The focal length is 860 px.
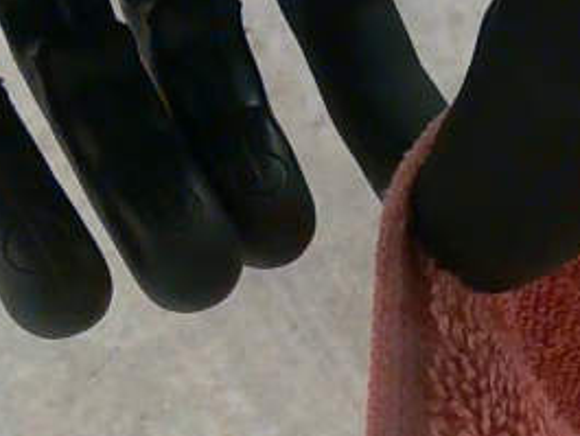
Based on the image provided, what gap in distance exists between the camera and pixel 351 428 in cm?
70.0

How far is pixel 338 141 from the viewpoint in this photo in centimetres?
72.4

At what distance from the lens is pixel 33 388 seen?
63.8 centimetres

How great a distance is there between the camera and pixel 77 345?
25.59 inches

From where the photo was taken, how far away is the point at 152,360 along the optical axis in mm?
663
